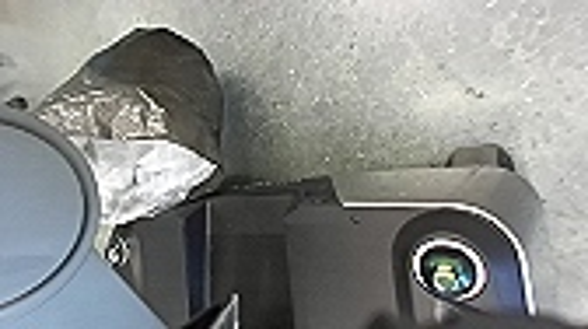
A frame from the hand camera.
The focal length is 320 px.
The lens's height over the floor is 559 mm.
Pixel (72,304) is 485 mm above the floor.
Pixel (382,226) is 269 mm above the floor.
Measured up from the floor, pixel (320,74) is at 0 mm.
